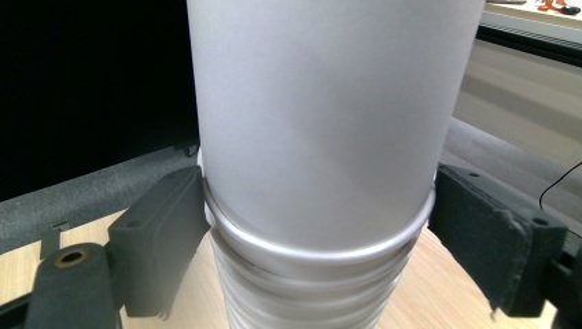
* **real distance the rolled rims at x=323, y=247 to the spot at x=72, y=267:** 5.3 centimeters
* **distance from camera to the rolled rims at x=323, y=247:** 7.3 centimeters
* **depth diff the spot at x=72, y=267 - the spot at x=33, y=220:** -118.7 centimeters
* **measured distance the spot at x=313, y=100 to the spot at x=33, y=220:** 162.8 centimeters
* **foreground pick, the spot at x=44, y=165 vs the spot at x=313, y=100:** the spot at x=313, y=100
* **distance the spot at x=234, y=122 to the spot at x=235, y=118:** 0.1 centimeters
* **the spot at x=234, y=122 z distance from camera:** 6.4 centimeters
